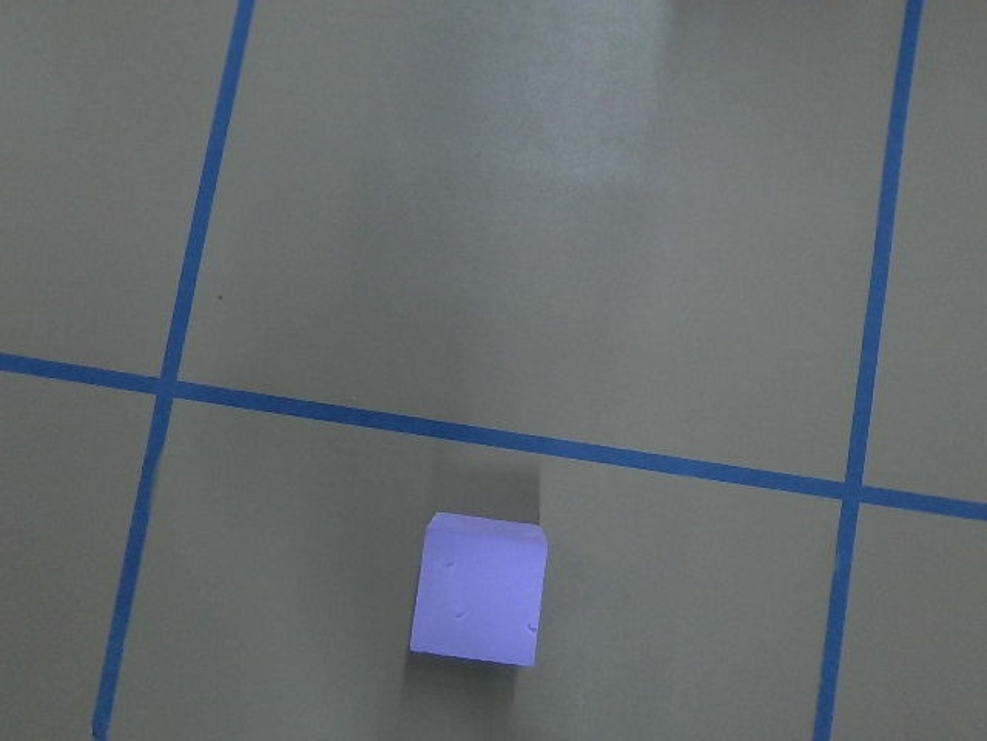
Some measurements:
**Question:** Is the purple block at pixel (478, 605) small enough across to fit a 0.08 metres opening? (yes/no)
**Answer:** Yes.

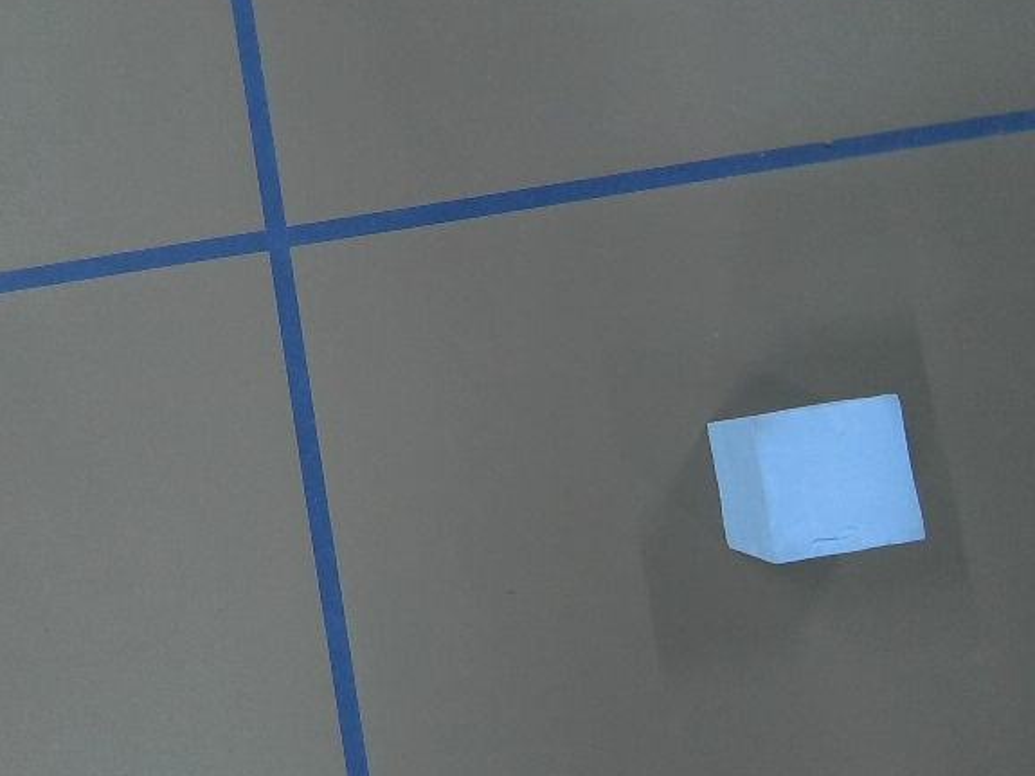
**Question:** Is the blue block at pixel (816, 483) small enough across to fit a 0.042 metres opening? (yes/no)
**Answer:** No.

